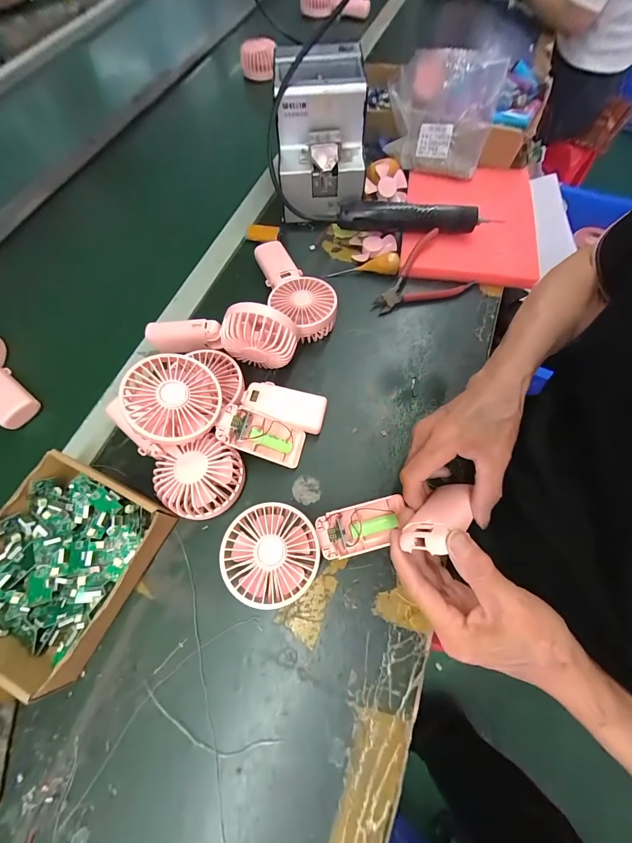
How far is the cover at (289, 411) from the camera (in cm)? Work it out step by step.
Edge pixels: (242, 396), (324, 418)
Actual size ≈ 9.8 cm
Apparent size = sqrt((324 - 242)^2 + (418 - 396)^2) = 85 px
Focal length ≈ 330 px
Depth = focal length * actual size / apparent size = 330 * 9.8 / 85 = 38.0 cm
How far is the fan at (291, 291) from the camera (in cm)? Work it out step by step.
Edge pixels: (255, 248), (332, 329)
Actual size ≈ 15.7 cm
Apparent size = sqrt((332 - 255)^2 + (329 - 248)^2) = 112 px
Depth = focal length * actual size / apparent size = 330 * 15.7 / 112 = 46.3 cm
